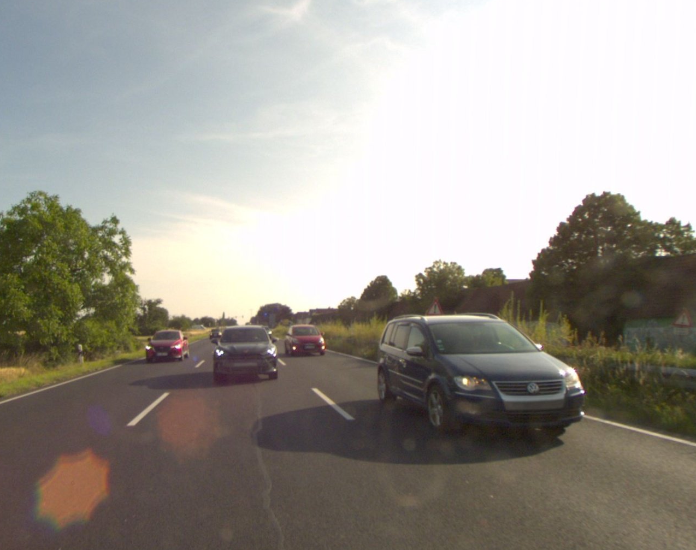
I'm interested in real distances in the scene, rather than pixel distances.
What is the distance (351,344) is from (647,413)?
68.0 ft

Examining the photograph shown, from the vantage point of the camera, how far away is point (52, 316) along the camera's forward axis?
2488 cm

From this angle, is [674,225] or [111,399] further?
[674,225]

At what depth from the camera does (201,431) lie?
296 inches

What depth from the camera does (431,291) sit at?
68464 mm

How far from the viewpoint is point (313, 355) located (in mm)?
26322

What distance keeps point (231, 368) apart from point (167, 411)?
3901 mm

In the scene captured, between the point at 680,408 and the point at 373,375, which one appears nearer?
the point at 680,408

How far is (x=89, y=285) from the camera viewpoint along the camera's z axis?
25.1 m

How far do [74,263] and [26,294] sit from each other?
4.82 m

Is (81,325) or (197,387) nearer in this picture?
(197,387)

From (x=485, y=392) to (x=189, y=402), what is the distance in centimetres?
605

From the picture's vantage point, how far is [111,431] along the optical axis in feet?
24.1

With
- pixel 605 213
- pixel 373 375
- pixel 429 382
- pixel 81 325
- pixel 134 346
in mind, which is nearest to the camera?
pixel 429 382

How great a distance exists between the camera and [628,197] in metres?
41.8

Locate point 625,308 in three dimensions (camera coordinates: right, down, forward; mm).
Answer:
(18131, 2591, 38963)

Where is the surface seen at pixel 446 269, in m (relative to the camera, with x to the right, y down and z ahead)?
(11.61, -0.36, 69.33)

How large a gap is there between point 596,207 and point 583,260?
4139 mm

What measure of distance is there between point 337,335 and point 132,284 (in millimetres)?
15590

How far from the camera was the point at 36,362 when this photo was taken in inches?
874

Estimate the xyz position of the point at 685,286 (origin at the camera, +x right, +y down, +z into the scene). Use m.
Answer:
(19.91, 1.05, 36.02)

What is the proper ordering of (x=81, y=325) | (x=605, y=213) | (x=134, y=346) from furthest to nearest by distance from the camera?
(x=605, y=213) → (x=134, y=346) → (x=81, y=325)

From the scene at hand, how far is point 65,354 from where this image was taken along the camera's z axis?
82.7 ft
